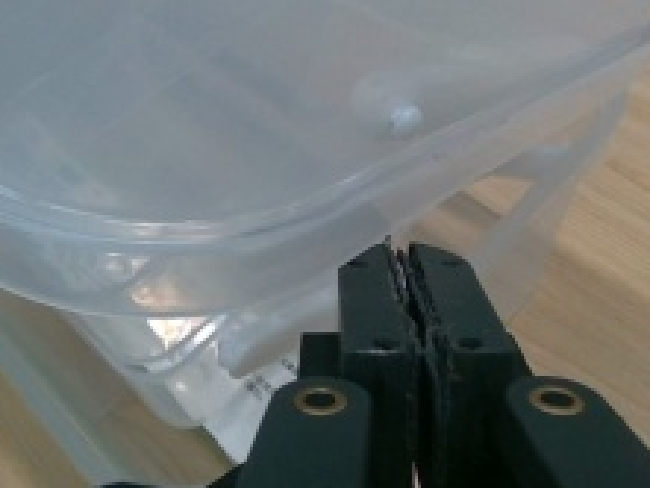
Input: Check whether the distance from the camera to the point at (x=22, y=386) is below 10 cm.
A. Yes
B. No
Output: B.
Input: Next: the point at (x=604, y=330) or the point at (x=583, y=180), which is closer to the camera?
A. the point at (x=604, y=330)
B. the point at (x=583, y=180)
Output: A.
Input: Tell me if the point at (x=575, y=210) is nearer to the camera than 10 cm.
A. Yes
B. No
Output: B.
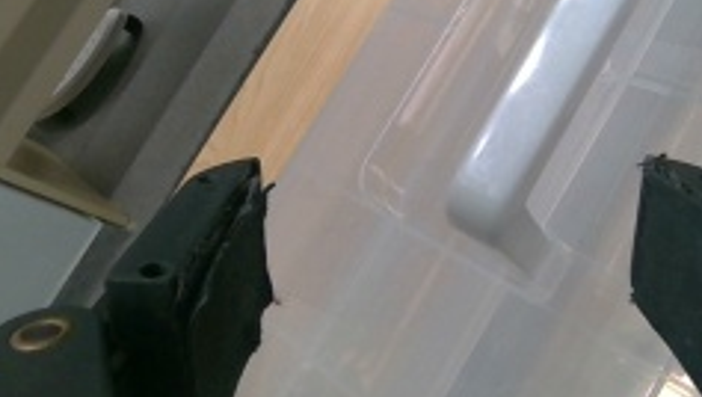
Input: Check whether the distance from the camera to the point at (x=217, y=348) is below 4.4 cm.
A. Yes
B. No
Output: B.
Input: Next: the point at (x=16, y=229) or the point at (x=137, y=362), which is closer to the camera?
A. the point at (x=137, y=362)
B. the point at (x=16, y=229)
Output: A.
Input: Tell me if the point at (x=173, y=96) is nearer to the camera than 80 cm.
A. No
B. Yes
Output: A.
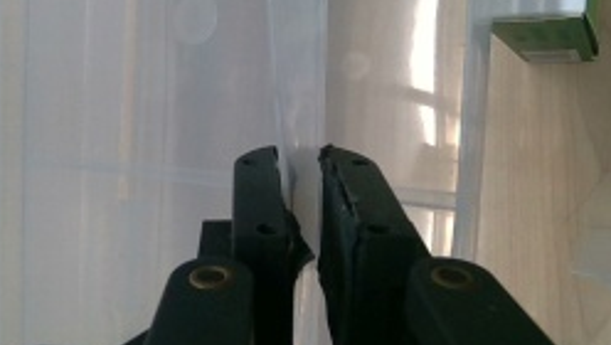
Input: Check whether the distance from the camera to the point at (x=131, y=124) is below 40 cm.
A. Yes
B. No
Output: A.
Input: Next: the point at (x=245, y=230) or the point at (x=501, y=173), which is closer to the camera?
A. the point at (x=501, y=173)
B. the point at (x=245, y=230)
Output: B.
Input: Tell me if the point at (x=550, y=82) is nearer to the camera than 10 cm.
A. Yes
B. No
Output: B.
